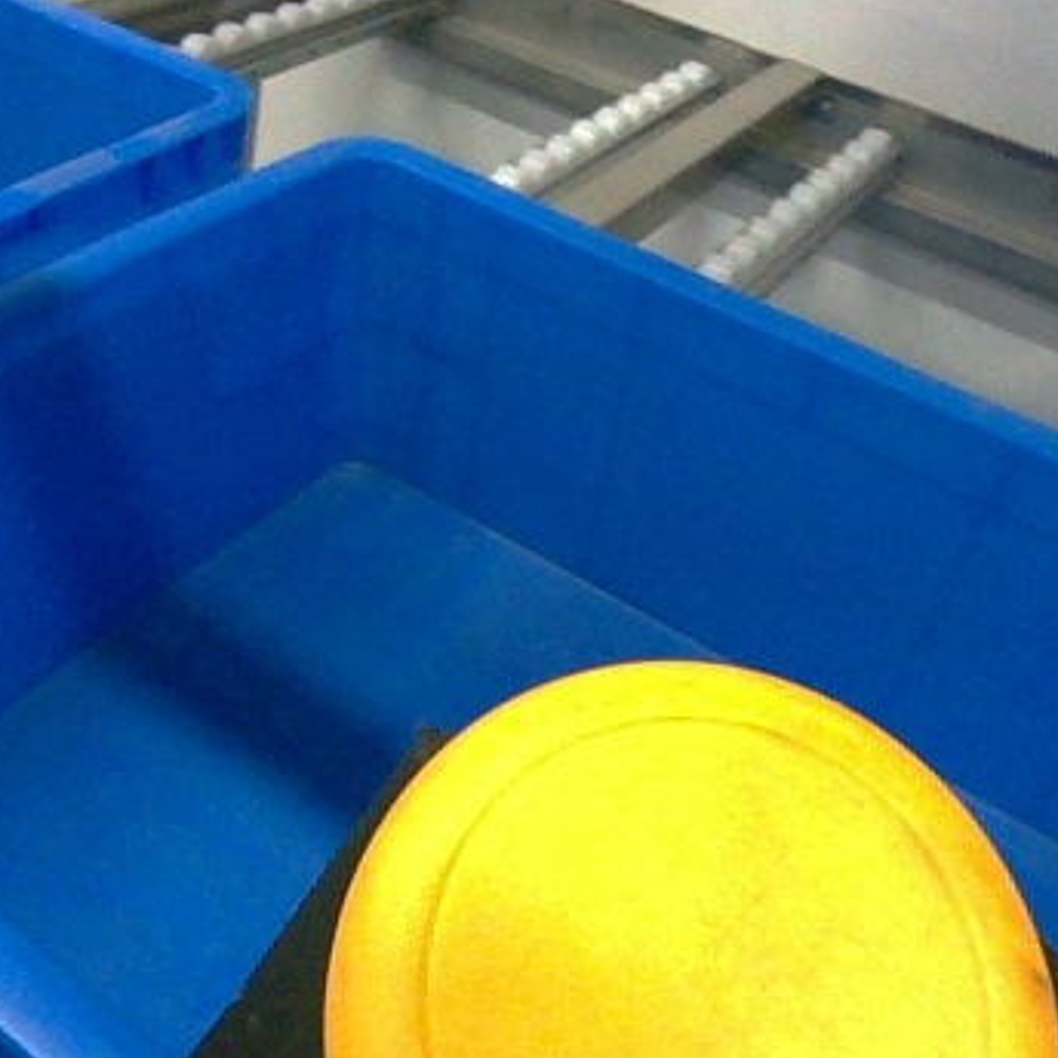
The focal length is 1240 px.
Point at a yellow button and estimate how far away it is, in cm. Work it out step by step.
Location: (684, 954)
Endpoints: (336, 941), (1038, 941)
Size in pixels = 1038 - 336 = 702 px
Actual size ≈ 3.8 cm
Distance from the camera = focal length × actual size / size in pixels = 1240 × 3.8 / 702 = 6.7 cm
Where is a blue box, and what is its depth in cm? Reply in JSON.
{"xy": [103, 702], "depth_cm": 46.2}
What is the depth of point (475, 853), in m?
0.067
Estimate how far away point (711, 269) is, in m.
0.797
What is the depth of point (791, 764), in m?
0.068
